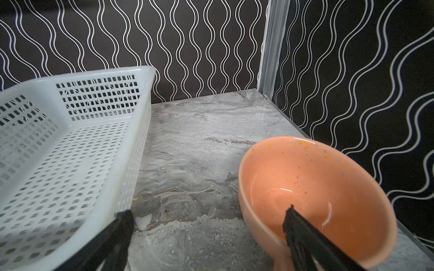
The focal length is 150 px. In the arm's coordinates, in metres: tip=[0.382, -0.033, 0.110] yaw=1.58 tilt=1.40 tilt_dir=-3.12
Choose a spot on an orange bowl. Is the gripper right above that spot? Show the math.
Orange bowl: pixel (305, 169)
Spot straight below the gripper: (213, 268)
Gap right in the image ≈ 0.115 m
Gap up in the image ≈ 0.074 m
Image right, in the arm's axes = (cos(yaw), sin(yaw)) = (cos(1.58), sin(1.58)) = (-0.009, 1.000)
Image up, in the arm's axes = (-sin(yaw), cos(yaw)) = (-1.000, -0.009)
Move = gap right × image right + gap up × image up = 0.115 × (-0.009, 1.000) + 0.074 × (-1.000, -0.009) = (-0.075, 0.114) m
Target = tip + move = (0.382, -0.033) + (-0.075, 0.114) = (0.307, 0.081) m
Distance to move = √((-0.075)² + 0.114²) = 0.136 m
Lined up (within 0.02 m)? 0.136 ≥ 0.02, so no
